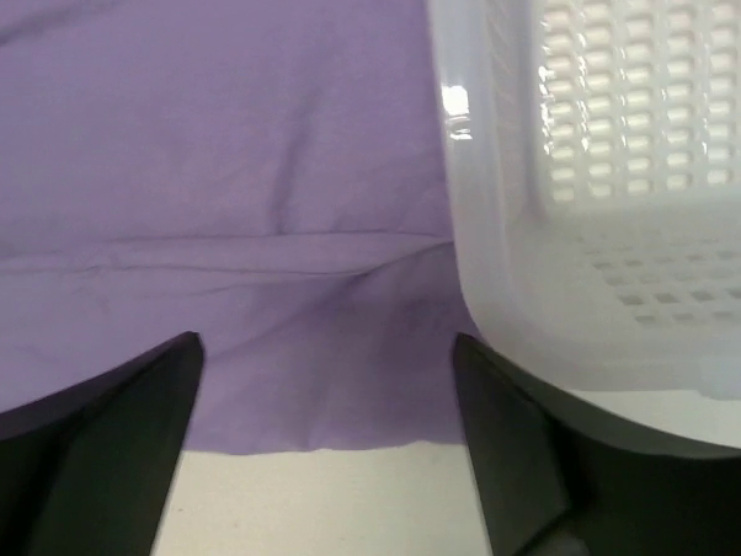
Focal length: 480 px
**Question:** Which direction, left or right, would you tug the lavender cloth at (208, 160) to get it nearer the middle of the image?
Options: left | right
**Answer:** right

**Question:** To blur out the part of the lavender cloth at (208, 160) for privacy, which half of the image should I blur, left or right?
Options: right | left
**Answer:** left

